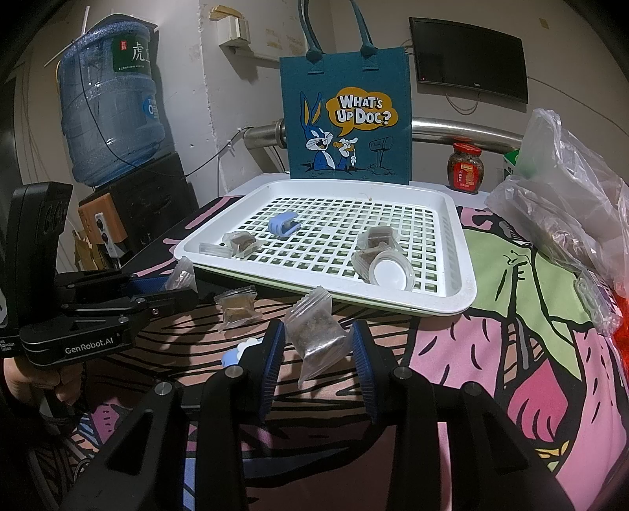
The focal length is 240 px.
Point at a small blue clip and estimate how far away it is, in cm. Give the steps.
Location: (280, 226)
Opposite edges: (277, 214), (290, 235)
Span in the image = sqrt((290 - 277)**2 + (235 - 214)**2) = 25 px
Physical span ~ 3.0 cm
Depth = focal length * physical span / span in the image = 240 * 3.0 / 25 = 28.8 cm
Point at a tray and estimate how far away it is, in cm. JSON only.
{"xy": [333, 210], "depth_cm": 35.0}
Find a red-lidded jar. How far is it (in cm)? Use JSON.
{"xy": [466, 171], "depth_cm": 39.7}
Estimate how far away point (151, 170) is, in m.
0.41
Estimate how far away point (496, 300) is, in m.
0.18
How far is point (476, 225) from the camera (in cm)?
30.0
